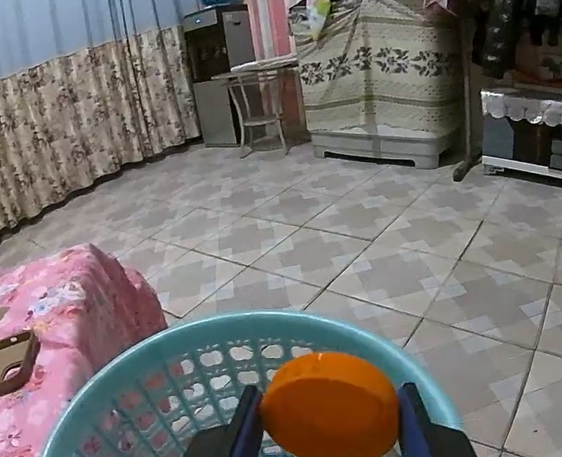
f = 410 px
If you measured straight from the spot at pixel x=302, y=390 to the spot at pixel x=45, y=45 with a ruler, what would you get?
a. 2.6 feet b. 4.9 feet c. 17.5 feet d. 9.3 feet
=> d. 9.3 feet
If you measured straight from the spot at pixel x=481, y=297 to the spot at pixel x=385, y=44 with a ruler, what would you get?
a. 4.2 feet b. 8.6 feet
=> a. 4.2 feet
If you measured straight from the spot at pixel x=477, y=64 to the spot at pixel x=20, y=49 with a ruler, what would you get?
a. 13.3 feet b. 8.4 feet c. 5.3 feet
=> b. 8.4 feet
